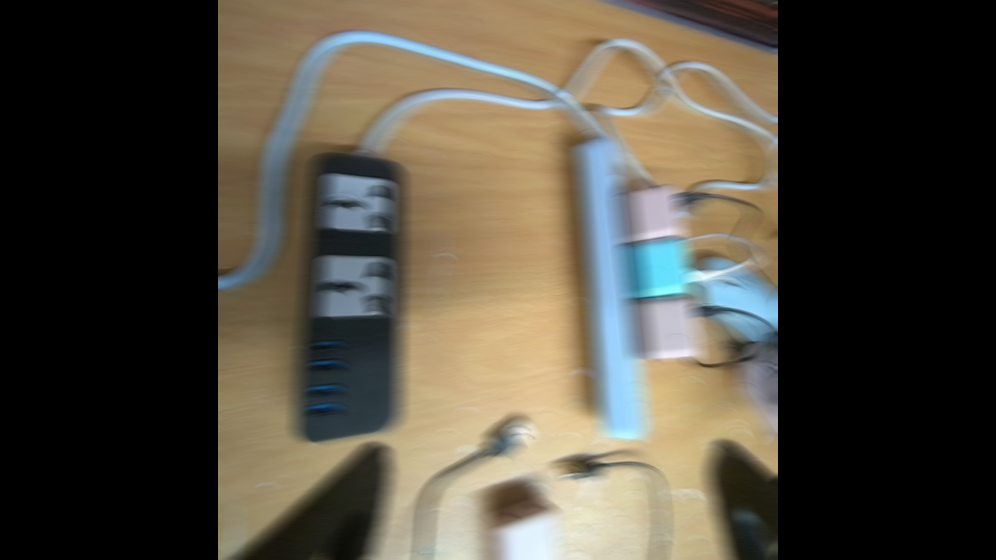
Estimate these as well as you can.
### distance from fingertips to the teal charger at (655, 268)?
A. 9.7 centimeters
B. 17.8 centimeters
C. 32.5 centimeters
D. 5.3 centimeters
B

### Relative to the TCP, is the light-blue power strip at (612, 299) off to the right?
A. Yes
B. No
A

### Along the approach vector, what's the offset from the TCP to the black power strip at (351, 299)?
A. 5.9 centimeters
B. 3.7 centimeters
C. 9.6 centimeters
C

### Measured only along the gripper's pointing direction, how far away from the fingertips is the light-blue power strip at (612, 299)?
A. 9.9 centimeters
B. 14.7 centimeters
B

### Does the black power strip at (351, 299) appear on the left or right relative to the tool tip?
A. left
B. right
A

